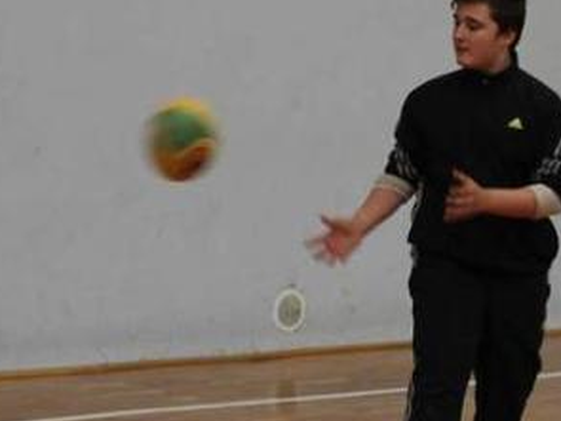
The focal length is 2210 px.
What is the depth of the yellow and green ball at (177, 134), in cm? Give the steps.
Edge pixels: (181, 97), (181, 182)
Actual size ≈ 31.1 cm
Size in pixels = 182 - 97 = 85 px
Depth = focal length × actual size / size in pixels = 2210 × 31.1 / 85 = 808.6 cm
